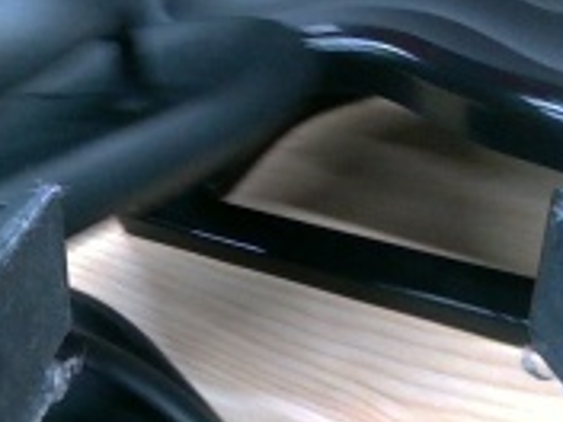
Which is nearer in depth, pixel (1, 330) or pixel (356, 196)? pixel (1, 330)
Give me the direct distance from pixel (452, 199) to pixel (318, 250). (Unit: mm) 85
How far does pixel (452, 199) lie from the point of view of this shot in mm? 358
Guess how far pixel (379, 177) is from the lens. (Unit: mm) 379
